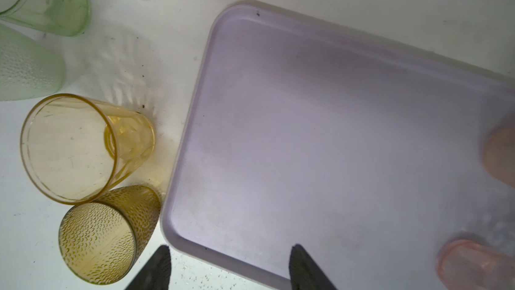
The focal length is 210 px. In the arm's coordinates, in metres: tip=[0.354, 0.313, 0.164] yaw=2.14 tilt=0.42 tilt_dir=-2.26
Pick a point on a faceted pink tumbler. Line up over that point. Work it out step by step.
Faceted pink tumbler: at (471, 261)
Spot straight below the gripper: (246, 174)
Gap right in the image ≈ 0.216 m
Gap up in the image ≈ -0.068 m
Image right, in the arm's axes = (cos(yaw), sin(yaw)) = (cos(2.14), sin(2.14)) = (-0.539, 0.842)
Image up, in the arm's axes = (-sin(yaw), cos(yaw)) = (-0.842, -0.539)
Move = gap right · image right + gap up · image up = 0.216 · (-0.539, 0.842) + (-0.068) · (-0.842, -0.539) = (-0.059, 0.219) m
Goal = tip + move = (0.354, 0.313) + (-0.059, 0.219) = (0.295, 0.532) m
Length of the move = √((-0.059)² + 0.219²) = 0.227 m
Lined up before the move (within 0.02 m)? 0.227 ≥ 0.02, so no
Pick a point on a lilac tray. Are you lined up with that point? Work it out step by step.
Lilac tray: at (337, 130)
Spot straight below the gripper: (246, 174)
Gap right in the image ≈ 0.099 m
Gap up in the image ≈ 0.047 m
Image right, in the arm's axes = (cos(yaw), sin(yaw)) = (cos(2.14), sin(2.14)) = (-0.539, 0.842)
Image up, in the arm's axes = (-sin(yaw), cos(yaw)) = (-0.842, -0.539)
Move = gap right · image right + gap up · image up = 0.099 · (-0.539, 0.842) + 0.047 · (-0.842, -0.539) = (-0.093, 0.058) m
Goal = tip + move = (0.354, 0.313) + (-0.093, 0.058) = (0.261, 0.371) m
Length of the move = √((-0.093)² + 0.058²) = 0.110 m
Lined up (within 0.02 m)? 0.110 ≥ 0.02, so no
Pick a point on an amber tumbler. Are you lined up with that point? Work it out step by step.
Amber tumbler: at (104, 137)
Spot straight below the gripper: (246, 174)
Gap right in the image ≈ -0.171 m
Gap up in the image ≈ 0.041 m
Image right, in the arm's axes = (cos(yaw), sin(yaw)) = (cos(2.14), sin(2.14)) = (-0.539, 0.842)
Image up, in the arm's axes = (-sin(yaw), cos(yaw)) = (-0.842, -0.539)
Move = gap right · image right + gap up · image up = -0.171 · (-0.539, 0.842) + 0.041 · (-0.842, -0.539) = (0.058, -0.166) m
Goal = tip + move = (0.354, 0.313) + (0.058, -0.166) = (0.412, 0.147) m
Length of the move = √(0.058² + (-0.166)²) = 0.176 m
Lined up (within 0.02 m)? 0.176 ≥ 0.02, so no
